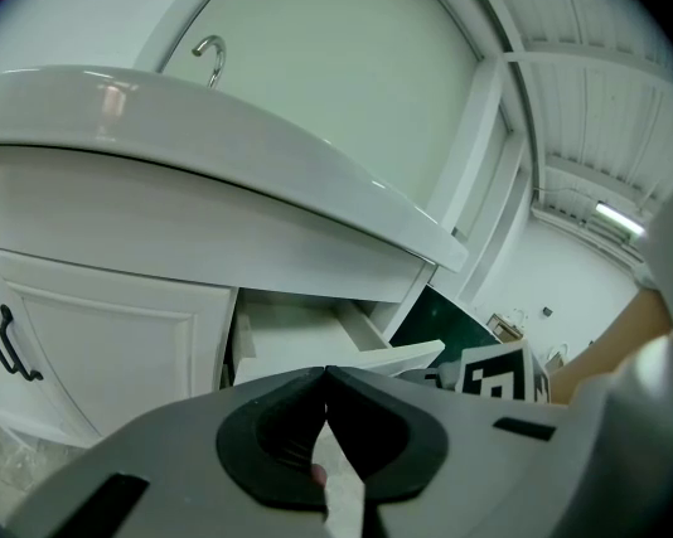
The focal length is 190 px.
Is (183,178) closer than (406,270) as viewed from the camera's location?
Yes

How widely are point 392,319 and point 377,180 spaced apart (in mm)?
269

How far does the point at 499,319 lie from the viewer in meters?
2.11

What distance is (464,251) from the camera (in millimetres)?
302

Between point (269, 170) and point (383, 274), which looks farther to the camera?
point (383, 274)

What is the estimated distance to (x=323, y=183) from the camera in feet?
0.42

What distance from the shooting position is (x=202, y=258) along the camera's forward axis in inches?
5.43

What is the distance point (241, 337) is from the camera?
197 mm

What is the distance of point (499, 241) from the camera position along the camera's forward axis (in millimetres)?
2159

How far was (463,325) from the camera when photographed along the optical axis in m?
0.43

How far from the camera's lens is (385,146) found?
0.87m

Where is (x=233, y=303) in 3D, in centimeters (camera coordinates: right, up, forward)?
(-10.1, -3.3, 17.0)

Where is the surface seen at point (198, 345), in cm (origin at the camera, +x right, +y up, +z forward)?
(-14.8, -8.2, 16.5)

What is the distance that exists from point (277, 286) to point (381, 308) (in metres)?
0.24

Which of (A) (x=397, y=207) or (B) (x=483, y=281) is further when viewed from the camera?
(B) (x=483, y=281)

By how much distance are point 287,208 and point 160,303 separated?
144 mm

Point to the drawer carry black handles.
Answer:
(4, 339)
